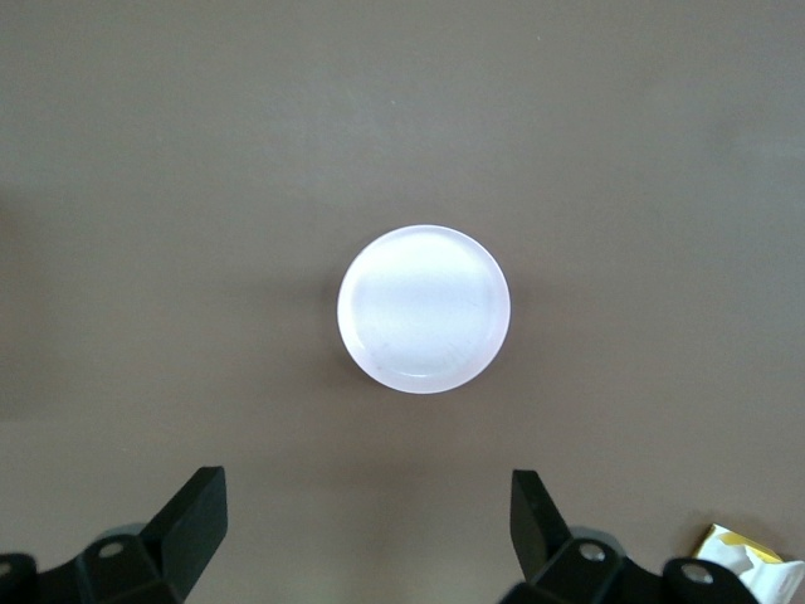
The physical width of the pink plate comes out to 7.4 inches.
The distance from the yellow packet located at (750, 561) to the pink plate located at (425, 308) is 20.6 inches.
